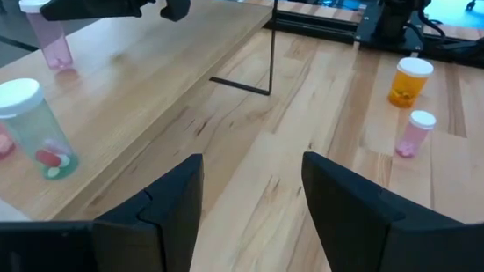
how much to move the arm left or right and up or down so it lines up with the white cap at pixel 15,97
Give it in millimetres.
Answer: left: 119 millimeters, up: 15 millimeters
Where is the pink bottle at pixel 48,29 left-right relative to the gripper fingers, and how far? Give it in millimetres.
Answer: left: 170 millimeters
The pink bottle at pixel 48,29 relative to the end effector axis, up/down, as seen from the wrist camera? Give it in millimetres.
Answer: up: 42 millimeters
